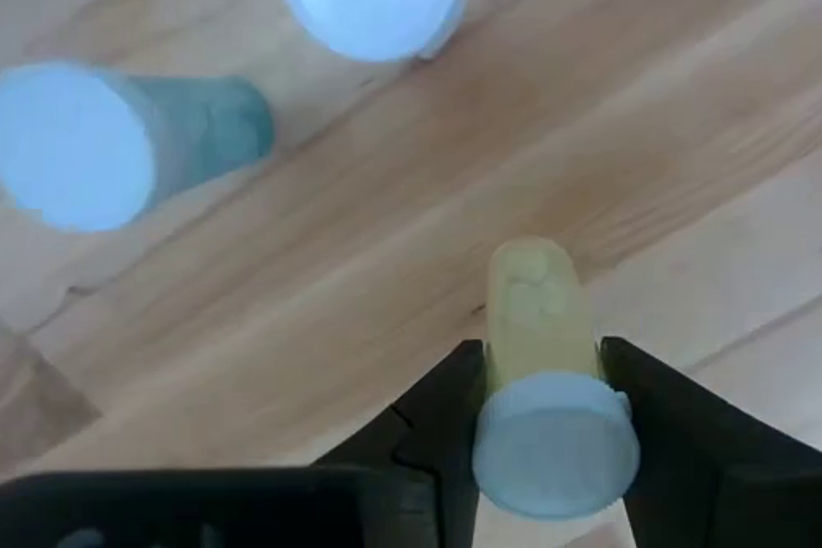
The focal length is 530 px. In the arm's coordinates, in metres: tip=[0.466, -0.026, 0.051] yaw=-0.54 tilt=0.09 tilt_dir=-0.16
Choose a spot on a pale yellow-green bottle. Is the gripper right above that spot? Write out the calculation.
Pale yellow-green bottle: pixel (556, 444)
Spot straight below the gripper: (540, 365)
Offset right in the image: about -0.003 m
Offset up in the image: about 0.004 m
Image right, in the arm's axes = (cos(yaw), sin(yaw)) = (cos(-0.54), sin(-0.54)) = (0.858, -0.514)
Image up, in the arm's axes = (-sin(yaw), cos(yaw)) = (0.514, 0.858)
Move = offset right * image right + offset up * image up = -0.003 * (0.858, -0.514) + 0.004 * (0.514, 0.858) = (-0.001, 0.005) m
New position = tip + move = (0.466, -0.026) + (-0.001, 0.005) = (0.465, -0.021) m
Length of the move = sqrt((-0.001)^2 + 0.005^2) = 0.005 m
Lined up (within 0.02 m)? 0.005 < 0.02, so yes
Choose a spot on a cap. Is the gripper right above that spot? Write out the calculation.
Cap: pixel (67, 147)
Spot straight below the gripper: (540, 365)
Offset right in the image: about -0.080 m
Offset up in the image: about 0.045 m
Image right, in the arm's axes = (cos(yaw), sin(yaw)) = (cos(-0.54), sin(-0.54)) = (0.858, -0.514)
Image up, in the arm's axes = (-sin(yaw), cos(yaw)) = (0.514, 0.858)
Move = offset right * image right + offset up * image up = -0.080 * (0.858, -0.514) + 0.045 * (0.514, 0.858) = (-0.046, 0.080) m
New position = tip + move = (0.466, -0.026) + (-0.046, 0.080) = (0.420, 0.054) m
Length of the move = sqrt((-0.046)^2 + 0.080^2) = 0.092 m
Lined up (within 0.02 m)? 0.092 >= 0.02, so no
